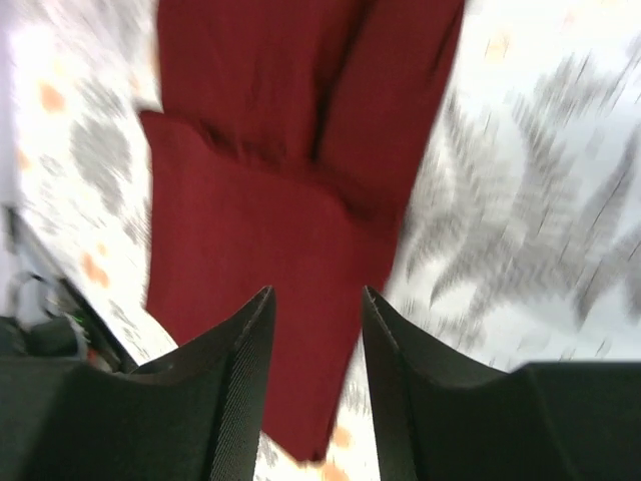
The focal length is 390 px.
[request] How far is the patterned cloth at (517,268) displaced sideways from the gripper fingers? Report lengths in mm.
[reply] 91mm to the right
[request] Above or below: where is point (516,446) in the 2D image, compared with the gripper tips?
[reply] below
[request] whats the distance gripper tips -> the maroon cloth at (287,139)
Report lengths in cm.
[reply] 12.6cm
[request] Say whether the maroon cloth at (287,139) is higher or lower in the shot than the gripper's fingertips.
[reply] higher
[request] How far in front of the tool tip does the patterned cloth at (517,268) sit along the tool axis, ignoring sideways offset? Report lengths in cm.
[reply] 2.6cm
